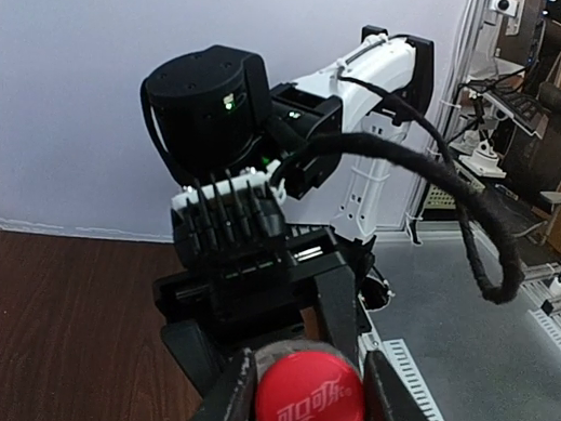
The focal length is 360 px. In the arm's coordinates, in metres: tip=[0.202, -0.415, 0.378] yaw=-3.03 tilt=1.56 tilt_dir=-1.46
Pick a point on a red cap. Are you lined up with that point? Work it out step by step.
Red cap: at (309, 389)
Where the gripper would land, going straight down: (309, 367)
Error right in the image ~ -0.001 m
Error up in the image ~ -0.011 m
Image right, in the arm's axes = (cos(yaw), sin(yaw)) = (cos(-3.03), sin(-3.03)) = (-0.994, -0.111)
Image up, in the arm's axes = (-sin(yaw), cos(yaw)) = (0.111, -0.994)
Move = error right * image right + error up * image up = -0.001 * (-0.994, -0.111) + (-0.011) * (0.111, -0.994) = (0.000, 0.011) m
New position = tip + move = (0.202, -0.415) + (0.000, 0.011) = (0.202, -0.404) m
Length of the move = sqrt(0.000**2 + 0.011**2) = 0.011 m
Lined up (within 0.02 m)? 0.011 < 0.02, so yes
